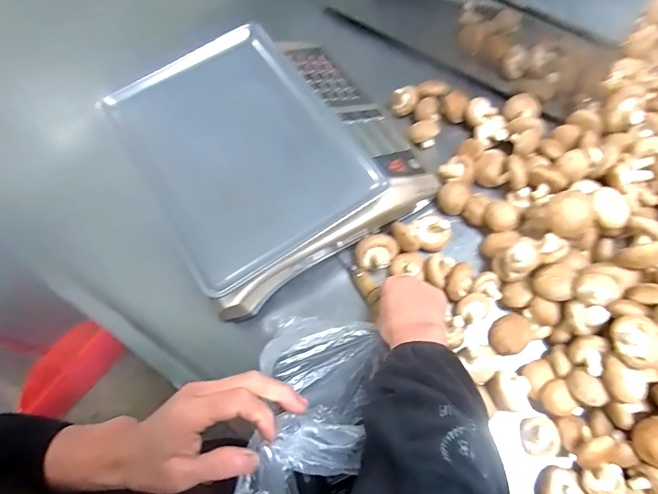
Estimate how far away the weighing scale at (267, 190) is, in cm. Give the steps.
Opposite edges: (198, 48), (333, 256)
True size ≈ 33.9 cm
Size in the image = √((333 - 198)² + (256 - 48)²) = 248 px
Focal length ≈ 430 px
Depth = focal length · true size / size in the image = 430 · 33.9 / 248 = 58.8 cm
